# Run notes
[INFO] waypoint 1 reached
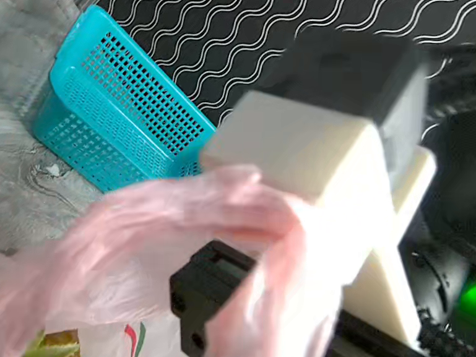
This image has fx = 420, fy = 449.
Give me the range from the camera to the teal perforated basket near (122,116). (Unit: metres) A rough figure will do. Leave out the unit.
0.75
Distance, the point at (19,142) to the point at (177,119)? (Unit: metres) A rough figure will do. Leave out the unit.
0.32
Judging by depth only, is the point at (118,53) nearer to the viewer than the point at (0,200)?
no
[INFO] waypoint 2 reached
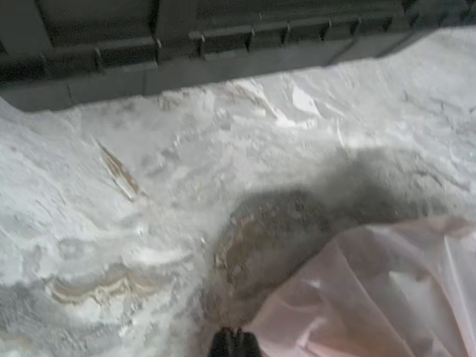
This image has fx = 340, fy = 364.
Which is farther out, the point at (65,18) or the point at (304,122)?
point at (304,122)
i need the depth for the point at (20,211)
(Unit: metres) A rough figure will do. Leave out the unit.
0.25
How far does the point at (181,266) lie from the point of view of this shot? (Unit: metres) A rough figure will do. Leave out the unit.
0.28
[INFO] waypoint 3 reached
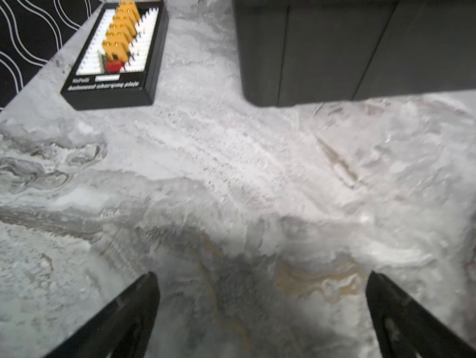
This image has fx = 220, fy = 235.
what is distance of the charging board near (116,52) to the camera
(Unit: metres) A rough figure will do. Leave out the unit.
0.21
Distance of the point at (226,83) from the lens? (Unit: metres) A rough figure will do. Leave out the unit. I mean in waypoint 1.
0.80
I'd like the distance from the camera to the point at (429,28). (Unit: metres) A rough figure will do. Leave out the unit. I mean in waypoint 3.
0.13
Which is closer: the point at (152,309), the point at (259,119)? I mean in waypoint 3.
point at (152,309)
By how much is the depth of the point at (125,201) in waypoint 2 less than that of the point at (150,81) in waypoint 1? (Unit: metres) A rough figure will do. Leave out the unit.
0.46
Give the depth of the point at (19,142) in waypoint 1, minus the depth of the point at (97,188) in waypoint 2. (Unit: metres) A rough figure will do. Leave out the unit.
0.25
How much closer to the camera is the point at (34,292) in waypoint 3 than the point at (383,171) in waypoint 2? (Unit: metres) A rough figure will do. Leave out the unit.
0.21
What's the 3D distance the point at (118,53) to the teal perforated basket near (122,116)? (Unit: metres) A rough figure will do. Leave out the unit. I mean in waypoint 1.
0.11
